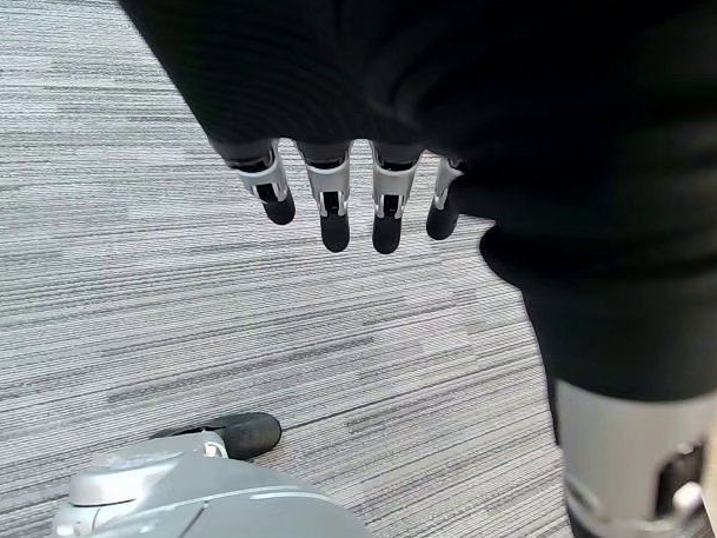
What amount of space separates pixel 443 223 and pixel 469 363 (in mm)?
514

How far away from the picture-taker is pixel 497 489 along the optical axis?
1.912 ft

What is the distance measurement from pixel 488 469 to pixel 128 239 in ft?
2.17

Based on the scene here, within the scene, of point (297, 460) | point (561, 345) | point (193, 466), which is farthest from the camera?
point (297, 460)

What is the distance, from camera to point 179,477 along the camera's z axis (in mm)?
235

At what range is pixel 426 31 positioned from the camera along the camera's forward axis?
0.154ft

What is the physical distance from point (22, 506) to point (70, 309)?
0.24 metres

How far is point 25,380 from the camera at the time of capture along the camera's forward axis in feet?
1.49

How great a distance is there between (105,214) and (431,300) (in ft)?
1.69

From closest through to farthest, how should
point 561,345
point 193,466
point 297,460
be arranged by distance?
1. point 561,345
2. point 193,466
3. point 297,460

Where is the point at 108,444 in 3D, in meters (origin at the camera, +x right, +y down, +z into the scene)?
(-0.315, 0.222, 0.460)

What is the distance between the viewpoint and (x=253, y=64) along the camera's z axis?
66 mm

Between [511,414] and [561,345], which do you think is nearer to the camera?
[561,345]

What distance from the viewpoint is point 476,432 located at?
599 millimetres

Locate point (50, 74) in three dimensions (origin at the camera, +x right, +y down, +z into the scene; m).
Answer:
(-0.450, -0.283, 0.563)

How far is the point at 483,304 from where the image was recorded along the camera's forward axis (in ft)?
2.23

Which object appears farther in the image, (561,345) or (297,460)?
(297,460)

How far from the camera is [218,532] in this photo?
0.17 m

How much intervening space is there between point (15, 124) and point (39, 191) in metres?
0.10

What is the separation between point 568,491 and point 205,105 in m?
0.11

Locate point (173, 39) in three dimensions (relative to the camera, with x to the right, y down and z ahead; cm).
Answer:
(-3.1, -3.8, 6.4)

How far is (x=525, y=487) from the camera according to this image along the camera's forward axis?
60.1 centimetres

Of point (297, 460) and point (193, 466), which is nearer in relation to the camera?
point (193, 466)
